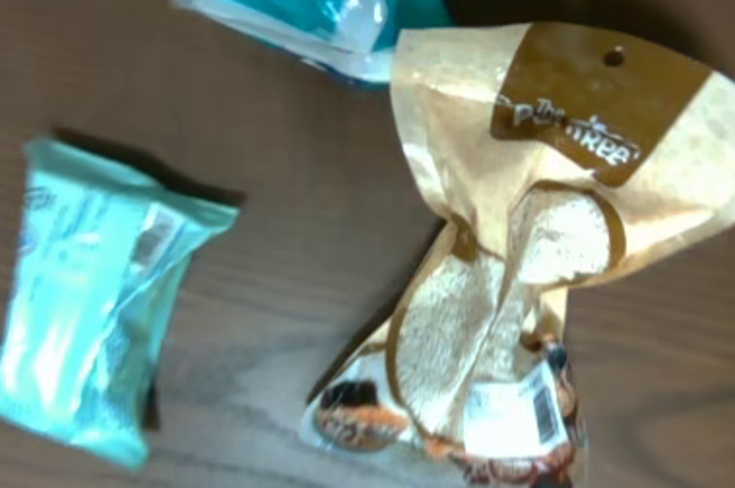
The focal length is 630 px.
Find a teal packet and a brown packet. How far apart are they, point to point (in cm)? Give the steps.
Teal packet: pixel (113, 231), depth ~ 25.4 cm
Brown packet: pixel (596, 152), depth ~ 26.3 cm
Offset in the image plane ~ 20.1 cm
Depth offset = 26.3 - 25.4 = 0.9 cm
Distance = sqrt(offset in the image plane**2 + depth offset**2) = sqrt(20.1**2 + 0.9**2) = 20.1 cm
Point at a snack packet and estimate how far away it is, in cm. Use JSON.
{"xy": [328, 12], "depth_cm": 22.7}
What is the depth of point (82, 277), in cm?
25.2
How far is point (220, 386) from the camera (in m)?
0.30
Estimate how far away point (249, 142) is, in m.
0.28
